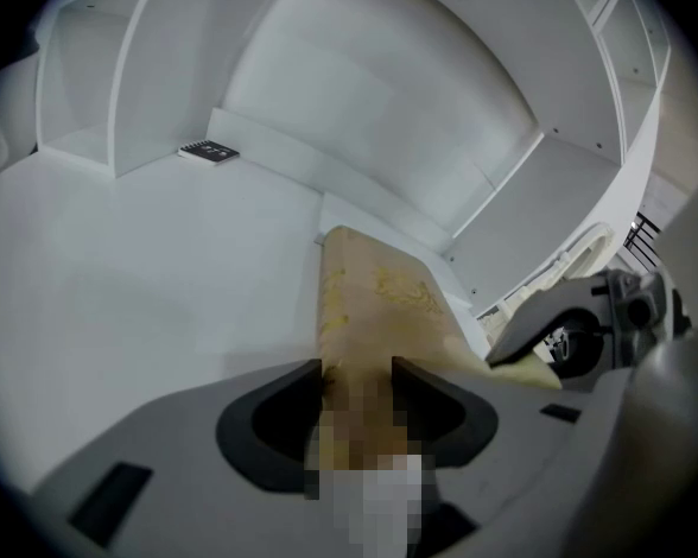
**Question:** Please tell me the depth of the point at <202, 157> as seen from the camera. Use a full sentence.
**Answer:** The point at <202, 157> sits 21.2 centimeters from the camera.

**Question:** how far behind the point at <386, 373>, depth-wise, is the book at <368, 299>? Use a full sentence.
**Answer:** In this image, the book at <368, 299> is behind the point at <386, 373> by roughly 3.1 centimeters.

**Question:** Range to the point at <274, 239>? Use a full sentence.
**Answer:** Relative to the camera, the point at <274, 239> sits at a depth of 20.1 centimeters.

